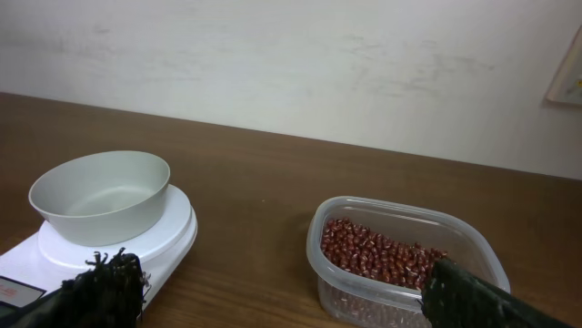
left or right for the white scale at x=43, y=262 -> left
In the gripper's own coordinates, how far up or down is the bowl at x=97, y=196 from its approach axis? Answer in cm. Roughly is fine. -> down: 10
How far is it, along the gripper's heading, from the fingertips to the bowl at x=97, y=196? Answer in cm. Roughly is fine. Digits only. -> 21
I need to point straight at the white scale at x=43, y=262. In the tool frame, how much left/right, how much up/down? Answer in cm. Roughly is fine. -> left: 23; down: 12
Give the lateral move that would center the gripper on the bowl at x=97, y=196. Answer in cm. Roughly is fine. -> left: 22
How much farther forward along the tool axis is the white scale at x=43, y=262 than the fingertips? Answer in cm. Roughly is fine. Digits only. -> 13
